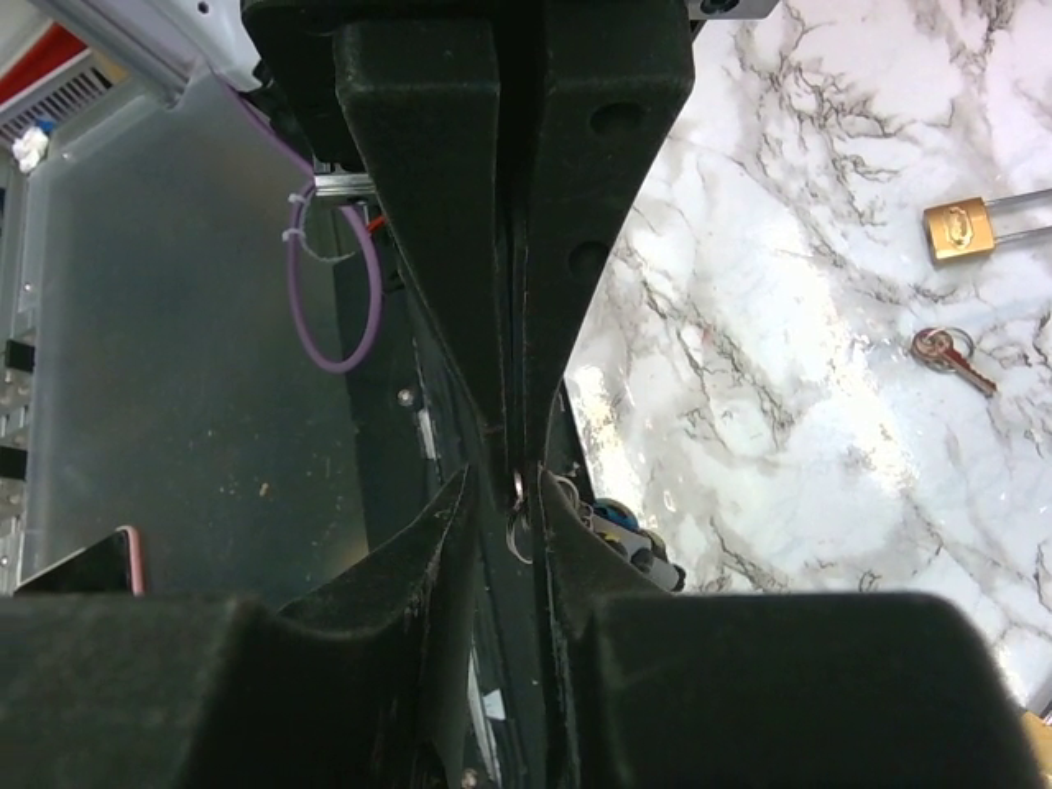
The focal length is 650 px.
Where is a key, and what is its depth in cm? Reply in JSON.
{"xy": [932, 344], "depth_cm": 32.4}
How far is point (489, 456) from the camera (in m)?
0.158
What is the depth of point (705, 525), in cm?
35.0
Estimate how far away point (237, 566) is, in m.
0.477
